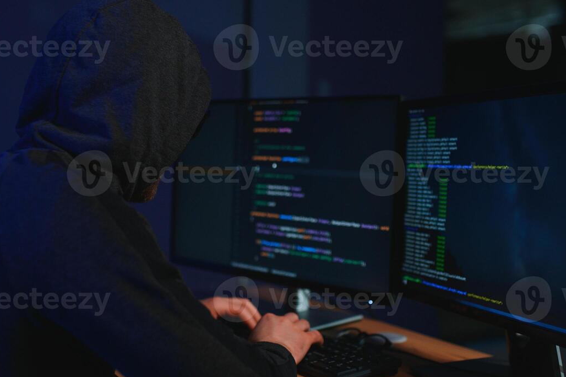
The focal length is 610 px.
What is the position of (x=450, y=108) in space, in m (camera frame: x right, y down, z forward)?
(0.34, -0.16, 1.23)

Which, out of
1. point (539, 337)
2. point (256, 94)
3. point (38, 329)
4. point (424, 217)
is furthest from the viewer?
point (256, 94)

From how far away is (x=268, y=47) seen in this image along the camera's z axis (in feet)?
7.20

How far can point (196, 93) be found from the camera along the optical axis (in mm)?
1059

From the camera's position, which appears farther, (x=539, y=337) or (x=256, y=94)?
(x=256, y=94)

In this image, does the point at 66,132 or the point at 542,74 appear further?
the point at 542,74

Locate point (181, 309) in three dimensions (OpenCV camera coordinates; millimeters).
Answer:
(-133, 158, 791)

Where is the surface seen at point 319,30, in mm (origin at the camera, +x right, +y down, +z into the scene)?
(139, -598, 2309)

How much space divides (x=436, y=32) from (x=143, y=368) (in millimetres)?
2223

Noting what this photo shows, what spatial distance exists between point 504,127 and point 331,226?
0.52 m

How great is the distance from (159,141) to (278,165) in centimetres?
64

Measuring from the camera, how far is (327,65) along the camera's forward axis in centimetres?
232

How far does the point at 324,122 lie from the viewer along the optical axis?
150cm

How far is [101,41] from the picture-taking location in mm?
903

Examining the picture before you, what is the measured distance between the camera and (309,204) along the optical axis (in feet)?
5.00

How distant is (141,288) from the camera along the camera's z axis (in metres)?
0.77

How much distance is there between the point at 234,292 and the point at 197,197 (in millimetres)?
472

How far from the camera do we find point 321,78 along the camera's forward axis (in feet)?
7.59

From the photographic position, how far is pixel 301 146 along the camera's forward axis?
1533mm

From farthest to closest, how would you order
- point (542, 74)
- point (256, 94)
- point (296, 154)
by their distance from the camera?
1. point (542, 74)
2. point (256, 94)
3. point (296, 154)

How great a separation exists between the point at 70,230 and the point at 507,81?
6.55 meters

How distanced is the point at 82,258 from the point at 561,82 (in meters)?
0.79

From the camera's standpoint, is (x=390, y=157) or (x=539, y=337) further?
(x=390, y=157)
